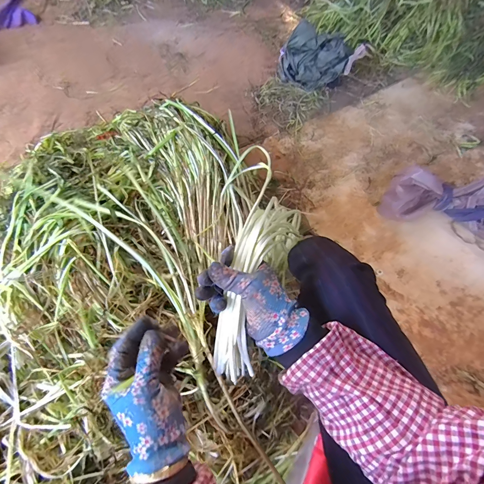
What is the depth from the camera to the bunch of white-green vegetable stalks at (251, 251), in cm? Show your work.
Edge pixels: (279, 202), (220, 374)
Physical size parallel to the image plane ≈ 22.8 cm
Size in pixels = √((279 - 220)² + (374 - 202)²) = 182 px
Focal length ≈ 290 px
Distance from the camera = focal length × physical size / size in pixels = 290 × 22.8 / 182 = 36.3 cm
